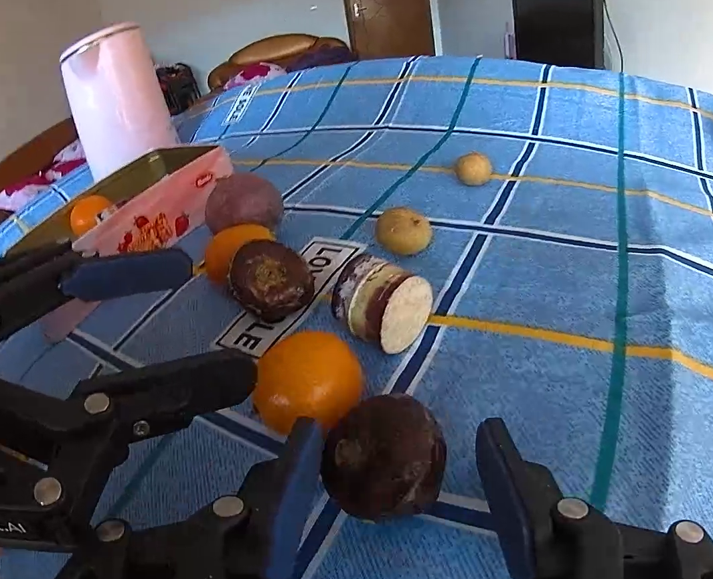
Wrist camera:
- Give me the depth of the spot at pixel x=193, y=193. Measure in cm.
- 29.2cm
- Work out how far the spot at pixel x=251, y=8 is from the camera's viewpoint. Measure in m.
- 3.323m
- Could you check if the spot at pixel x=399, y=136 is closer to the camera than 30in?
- yes
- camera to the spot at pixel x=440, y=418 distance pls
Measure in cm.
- 13.7cm
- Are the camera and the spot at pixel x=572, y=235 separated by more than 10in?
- no
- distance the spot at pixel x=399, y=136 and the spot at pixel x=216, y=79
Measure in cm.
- 388.0cm
